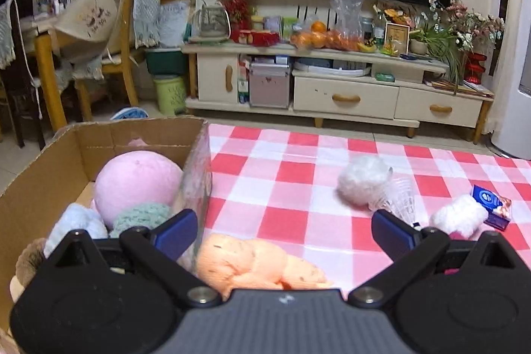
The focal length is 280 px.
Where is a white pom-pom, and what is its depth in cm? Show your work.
Position in the image: (361, 182)
Edge pixels: (344, 197), (384, 162)
Apparent size = √((384 - 344)² + (197 - 162)²) = 53 px
Real size ≈ 6.4 cm
Depth = focal length · real size / apparent size = 280 · 6.4 / 53 = 33.8 cm
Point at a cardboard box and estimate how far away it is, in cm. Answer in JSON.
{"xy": [173, 133], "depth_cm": 31.7}
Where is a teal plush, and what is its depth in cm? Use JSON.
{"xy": [150, 216], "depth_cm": 20.3}
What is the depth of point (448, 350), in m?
0.038
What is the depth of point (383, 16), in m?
1.284
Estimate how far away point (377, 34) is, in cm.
129.5
